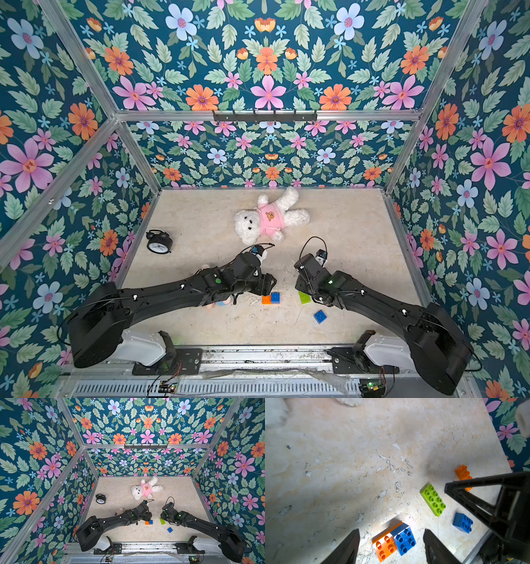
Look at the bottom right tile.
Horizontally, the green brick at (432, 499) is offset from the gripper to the right.
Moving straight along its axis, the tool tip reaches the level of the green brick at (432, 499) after 102mm.
